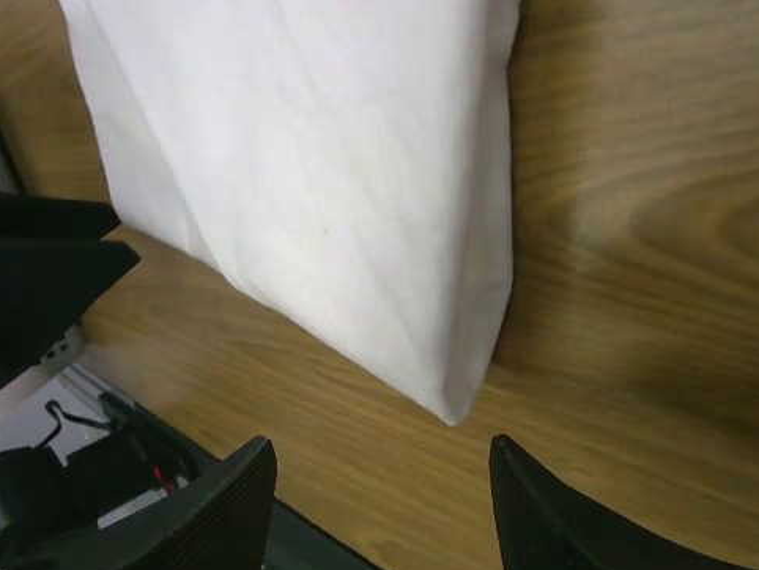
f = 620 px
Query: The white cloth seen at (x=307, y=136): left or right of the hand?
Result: left
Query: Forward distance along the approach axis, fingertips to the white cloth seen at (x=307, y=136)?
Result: roughly 77 millimetres
